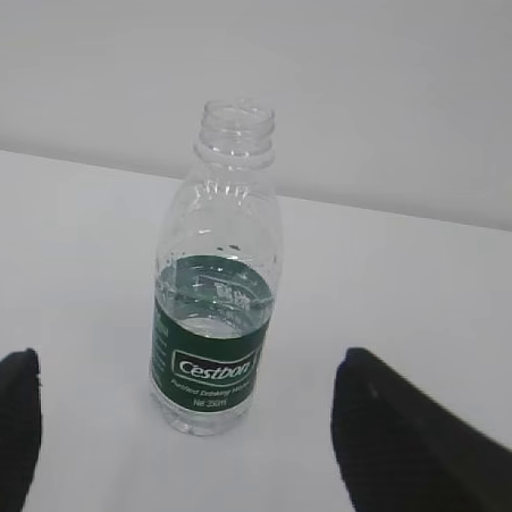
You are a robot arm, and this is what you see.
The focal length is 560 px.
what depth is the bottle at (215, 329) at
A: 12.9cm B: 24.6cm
B
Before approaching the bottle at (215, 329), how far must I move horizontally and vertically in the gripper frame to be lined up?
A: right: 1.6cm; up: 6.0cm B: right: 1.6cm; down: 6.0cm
B
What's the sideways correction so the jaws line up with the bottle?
right: 1.6cm
